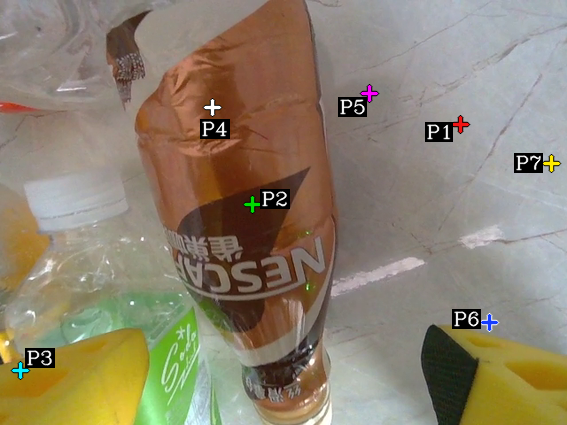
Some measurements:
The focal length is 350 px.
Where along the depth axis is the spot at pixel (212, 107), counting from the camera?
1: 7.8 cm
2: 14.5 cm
1: 7.8 cm
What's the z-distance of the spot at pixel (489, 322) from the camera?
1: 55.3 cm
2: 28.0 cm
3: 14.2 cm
3: 14.2 cm
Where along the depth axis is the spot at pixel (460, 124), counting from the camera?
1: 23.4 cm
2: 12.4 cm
2: 12.4 cm
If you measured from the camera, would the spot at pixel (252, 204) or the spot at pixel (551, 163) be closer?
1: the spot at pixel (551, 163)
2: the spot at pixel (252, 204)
2: the spot at pixel (252, 204)
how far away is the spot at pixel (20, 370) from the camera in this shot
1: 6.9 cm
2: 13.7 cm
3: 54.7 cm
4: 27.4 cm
1: 6.9 cm
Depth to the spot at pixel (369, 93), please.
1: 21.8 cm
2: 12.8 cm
2: 12.8 cm
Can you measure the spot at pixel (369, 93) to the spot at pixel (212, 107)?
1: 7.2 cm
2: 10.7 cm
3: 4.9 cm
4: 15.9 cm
1: 7.2 cm
